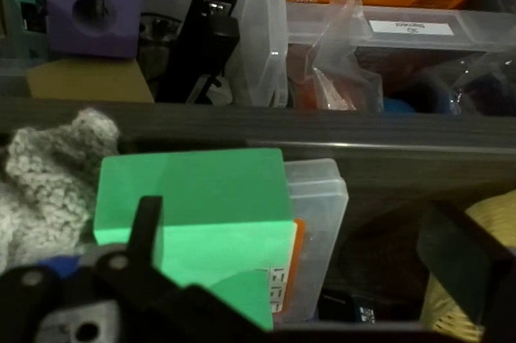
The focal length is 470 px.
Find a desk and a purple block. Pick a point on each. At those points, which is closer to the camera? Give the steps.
Desk: at (437, 126), depth: about 24.8 cm
Purple block: at (94, 44), depth: about 41.3 cm
Comparison: 24.8 < 41.3
Answer: desk
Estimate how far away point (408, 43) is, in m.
0.437
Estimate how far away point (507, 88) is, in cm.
41.9
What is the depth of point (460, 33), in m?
0.448
